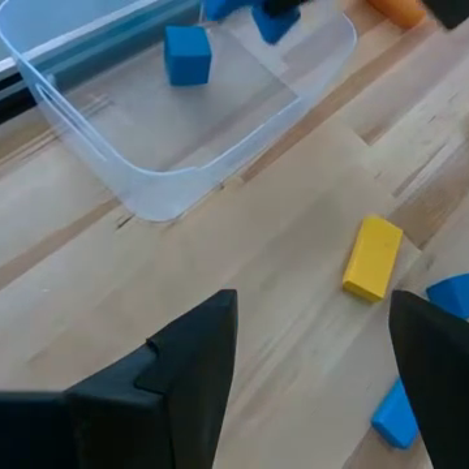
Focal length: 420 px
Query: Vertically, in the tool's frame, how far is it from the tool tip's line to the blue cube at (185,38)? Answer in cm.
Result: 8.8 up
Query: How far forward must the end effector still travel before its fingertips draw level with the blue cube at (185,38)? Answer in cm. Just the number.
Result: 24.3
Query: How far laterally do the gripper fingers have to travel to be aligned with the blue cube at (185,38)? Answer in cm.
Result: 8.2 left
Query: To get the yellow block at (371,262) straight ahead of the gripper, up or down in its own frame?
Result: down
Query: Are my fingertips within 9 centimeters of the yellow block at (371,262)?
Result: nope
